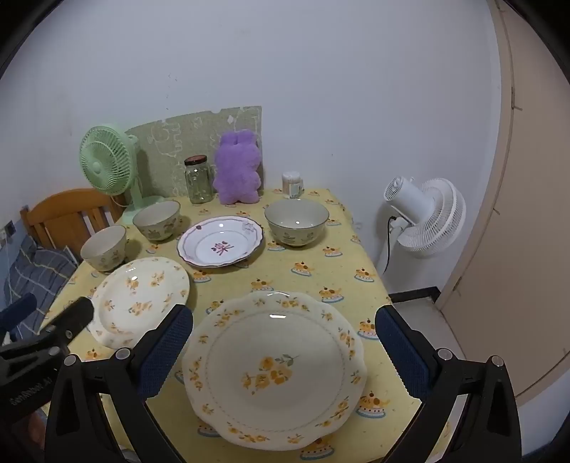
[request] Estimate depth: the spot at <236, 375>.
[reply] 226 mm
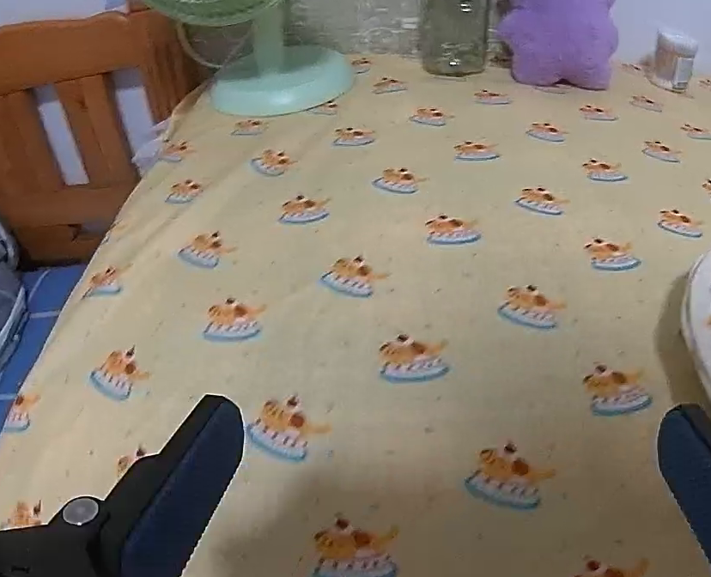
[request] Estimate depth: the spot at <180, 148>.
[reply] 483 mm
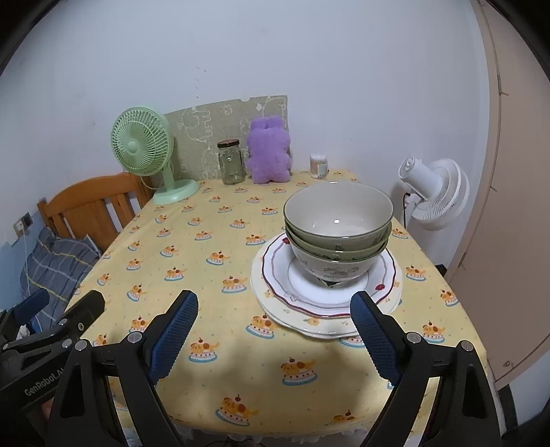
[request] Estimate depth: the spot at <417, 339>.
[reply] 64 mm
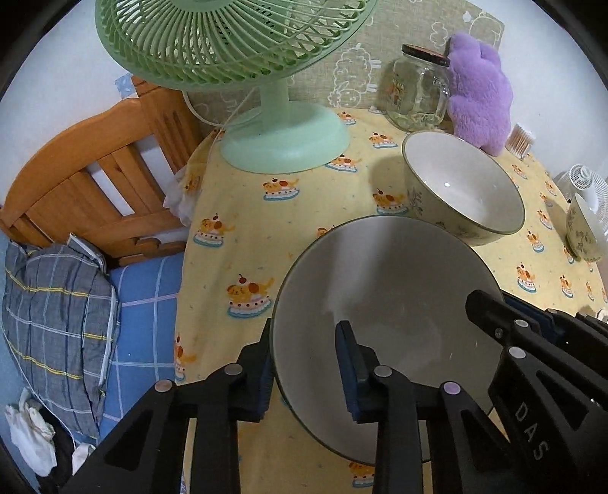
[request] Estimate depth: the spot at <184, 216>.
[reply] 348 mm
